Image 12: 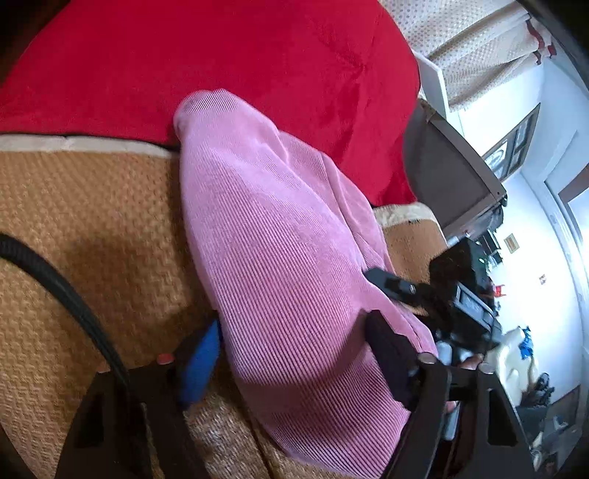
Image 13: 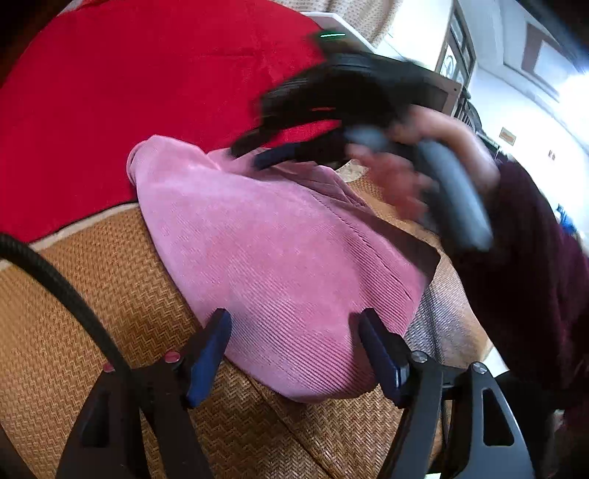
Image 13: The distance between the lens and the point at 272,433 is 0.117 m.
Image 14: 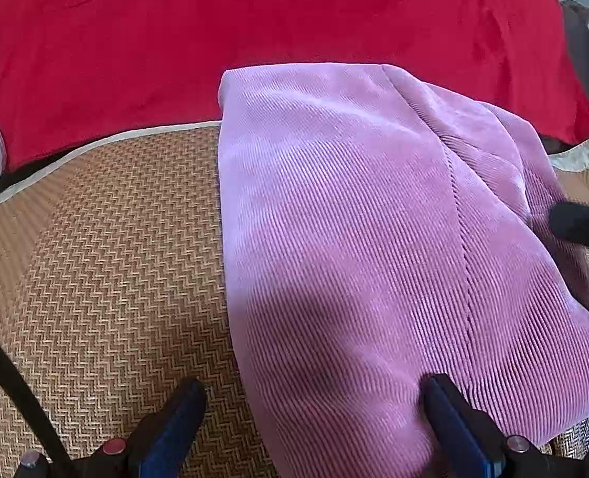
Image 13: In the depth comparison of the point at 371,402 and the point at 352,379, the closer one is the point at 352,379.
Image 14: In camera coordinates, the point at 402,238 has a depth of 0.122 m.
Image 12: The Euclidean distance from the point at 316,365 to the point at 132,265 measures 0.127 m.
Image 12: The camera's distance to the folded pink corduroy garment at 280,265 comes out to 0.117 m.
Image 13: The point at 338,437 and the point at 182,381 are 0.126 m apart.
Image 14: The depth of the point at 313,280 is 0.111 m.
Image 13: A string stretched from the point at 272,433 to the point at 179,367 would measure 0.097 m.
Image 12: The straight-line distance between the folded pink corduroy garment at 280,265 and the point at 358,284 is 0.050 m.
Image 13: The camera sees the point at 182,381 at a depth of 0.063 m.
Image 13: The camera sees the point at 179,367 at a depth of 0.068 m.
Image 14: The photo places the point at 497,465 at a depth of 0.050 m.
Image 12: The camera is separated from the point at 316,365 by 0.099 m.
